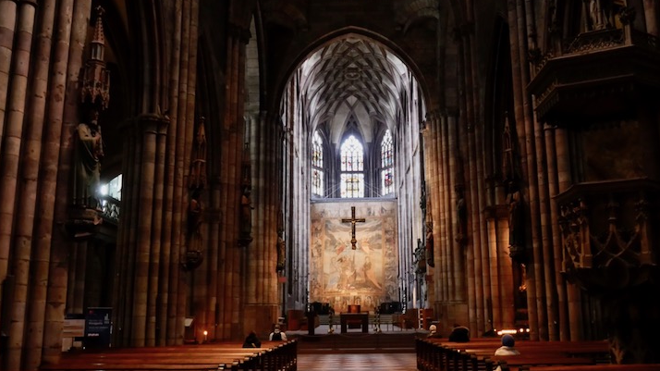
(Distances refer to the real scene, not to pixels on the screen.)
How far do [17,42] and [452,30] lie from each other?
1868 cm

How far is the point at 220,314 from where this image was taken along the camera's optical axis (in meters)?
18.7

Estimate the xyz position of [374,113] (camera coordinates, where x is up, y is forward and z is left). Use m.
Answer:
(6.17, 53.37, -3.85)

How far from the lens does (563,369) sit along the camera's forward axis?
18.3 ft

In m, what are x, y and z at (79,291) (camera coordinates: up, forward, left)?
(-3.41, 20.29, 8.00)

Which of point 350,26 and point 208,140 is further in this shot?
point 350,26

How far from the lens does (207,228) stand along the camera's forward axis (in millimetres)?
18846

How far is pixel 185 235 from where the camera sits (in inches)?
581

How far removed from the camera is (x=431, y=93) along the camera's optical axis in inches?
1107

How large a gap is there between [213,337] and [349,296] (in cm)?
2982

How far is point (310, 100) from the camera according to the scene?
45.1 meters

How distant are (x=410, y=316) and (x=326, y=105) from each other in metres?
22.4

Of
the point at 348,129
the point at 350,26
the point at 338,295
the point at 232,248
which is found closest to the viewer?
the point at 232,248

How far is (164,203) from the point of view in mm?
13582

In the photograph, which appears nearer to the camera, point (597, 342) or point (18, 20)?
point (18, 20)

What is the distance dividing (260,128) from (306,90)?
1564cm

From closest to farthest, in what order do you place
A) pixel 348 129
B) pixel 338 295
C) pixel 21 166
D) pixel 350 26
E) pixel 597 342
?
1. pixel 21 166
2. pixel 597 342
3. pixel 350 26
4. pixel 338 295
5. pixel 348 129

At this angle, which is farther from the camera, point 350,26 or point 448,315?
point 350,26

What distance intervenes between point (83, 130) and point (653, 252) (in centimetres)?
758

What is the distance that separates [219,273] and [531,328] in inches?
368

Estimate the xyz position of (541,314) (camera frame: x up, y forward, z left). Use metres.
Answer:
(-2.73, 13.09, -4.49)

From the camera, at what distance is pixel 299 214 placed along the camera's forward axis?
4181 cm

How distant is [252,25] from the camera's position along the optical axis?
87.8 feet
